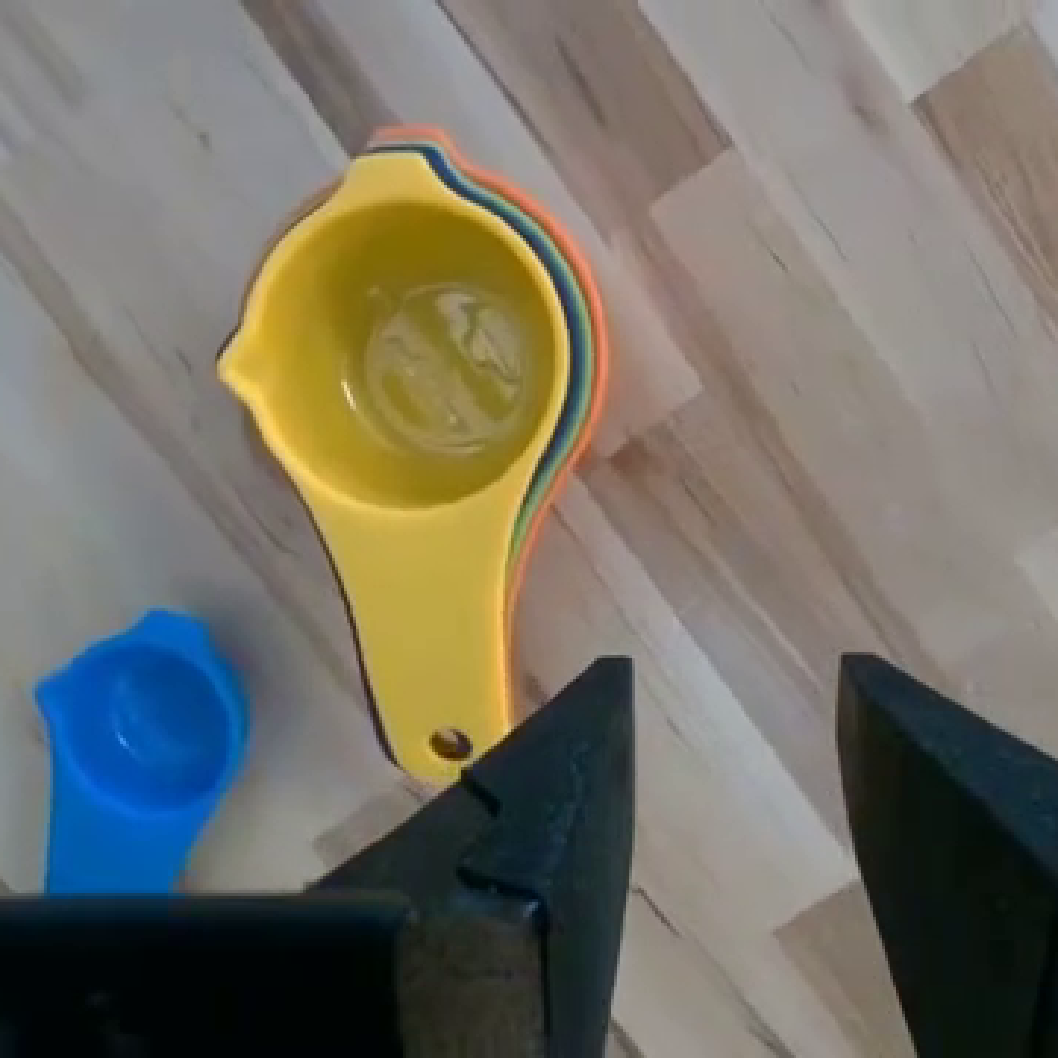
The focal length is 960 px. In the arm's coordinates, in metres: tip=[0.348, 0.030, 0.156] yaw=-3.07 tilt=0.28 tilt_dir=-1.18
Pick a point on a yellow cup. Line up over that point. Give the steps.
Yellow cup: at (418, 365)
Where the gripper would land: (745, 539)
Gap right in the picture ≈ -0.085 m
Gap up in the picture ≈ 0.048 m
Picture right, in the arm's axes = (cos(yaw), sin(yaw)) = (cos(-3.07), sin(-3.07)) = (-0.997, -0.072)
Picture up, in the arm's axes = (-sin(yaw), cos(yaw)) = (0.072, -0.997)
Move = gap right × picture right + gap up × picture up = -0.085 × (-0.997, -0.072) + 0.048 × (0.072, -0.997) = (0.088, -0.042) m
New position = tip + move = (0.348, 0.030) + (0.088, -0.042) = (0.436, -0.012) m
Distance to move = √(0.088² + (-0.042)²) = 0.098 m
Lined up before moving (within 0.02 m)? 0.098 ≥ 0.02, so no
